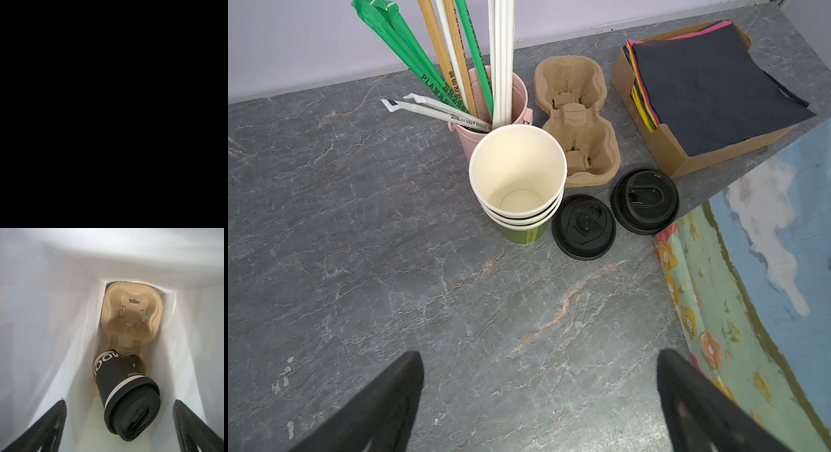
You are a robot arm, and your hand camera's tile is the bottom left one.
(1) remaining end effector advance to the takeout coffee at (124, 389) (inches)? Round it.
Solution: about 2 in
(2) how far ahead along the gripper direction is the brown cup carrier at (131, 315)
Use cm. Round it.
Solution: about 19 cm
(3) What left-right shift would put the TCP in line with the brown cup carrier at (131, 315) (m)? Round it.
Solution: 0.03 m right
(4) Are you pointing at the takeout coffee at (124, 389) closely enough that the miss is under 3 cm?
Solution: no
